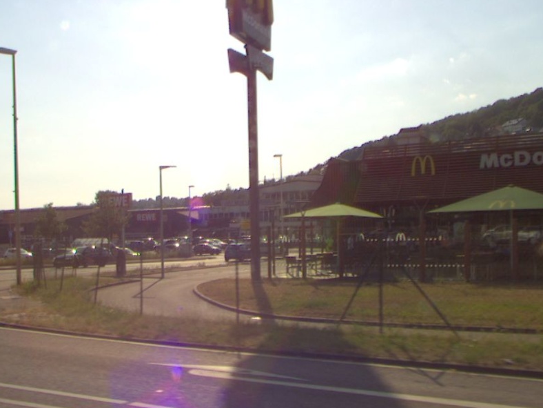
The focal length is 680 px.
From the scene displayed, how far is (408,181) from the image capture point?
1351 inches

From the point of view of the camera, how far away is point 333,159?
3918 cm

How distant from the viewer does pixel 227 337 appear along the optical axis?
10.3 meters

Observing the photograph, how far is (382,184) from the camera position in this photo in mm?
34849

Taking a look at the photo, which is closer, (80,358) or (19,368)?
(19,368)

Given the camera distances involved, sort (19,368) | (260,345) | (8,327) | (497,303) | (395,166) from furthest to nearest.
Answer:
(395,166) → (497,303) → (8,327) → (260,345) → (19,368)

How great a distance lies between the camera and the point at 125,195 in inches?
2831

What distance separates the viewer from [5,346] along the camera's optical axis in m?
9.73

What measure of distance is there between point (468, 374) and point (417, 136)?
34212 millimetres

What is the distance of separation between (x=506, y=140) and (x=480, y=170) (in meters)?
1.73

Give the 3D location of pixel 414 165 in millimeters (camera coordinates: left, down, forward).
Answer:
(-6786, -1762, 34318)

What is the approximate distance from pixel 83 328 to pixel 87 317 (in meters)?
1.42

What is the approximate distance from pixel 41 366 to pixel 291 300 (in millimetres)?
11427

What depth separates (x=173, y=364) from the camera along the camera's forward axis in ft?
27.5

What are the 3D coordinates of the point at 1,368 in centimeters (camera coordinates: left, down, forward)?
(335, 195, 796)

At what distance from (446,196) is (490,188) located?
188 cm

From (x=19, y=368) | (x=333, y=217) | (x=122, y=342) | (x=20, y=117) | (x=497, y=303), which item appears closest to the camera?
(x=19, y=368)

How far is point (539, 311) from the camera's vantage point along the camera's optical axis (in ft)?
50.9

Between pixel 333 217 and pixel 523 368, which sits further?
pixel 333 217

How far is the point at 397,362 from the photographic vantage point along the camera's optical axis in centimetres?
865

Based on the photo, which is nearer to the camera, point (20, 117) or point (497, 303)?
point (497, 303)

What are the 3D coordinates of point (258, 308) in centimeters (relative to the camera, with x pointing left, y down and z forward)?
(39, 265, 1784)

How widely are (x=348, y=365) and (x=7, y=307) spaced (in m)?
9.79
